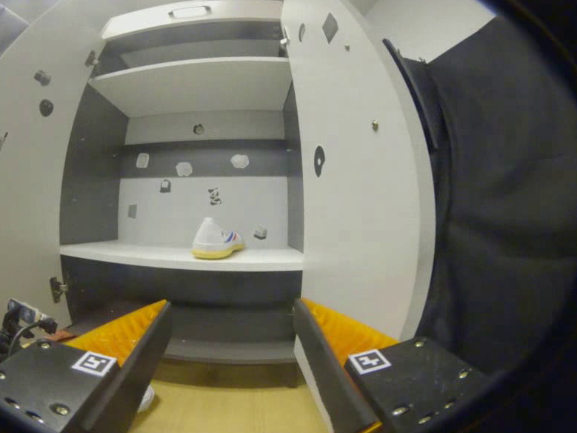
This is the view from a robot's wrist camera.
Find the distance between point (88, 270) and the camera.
40.1 cm
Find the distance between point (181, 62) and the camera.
38.2 cm
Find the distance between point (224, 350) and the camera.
36.5 cm
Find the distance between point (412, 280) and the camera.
12.8 cm
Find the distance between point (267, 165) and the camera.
67.1 cm
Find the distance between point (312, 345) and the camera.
11.0 cm
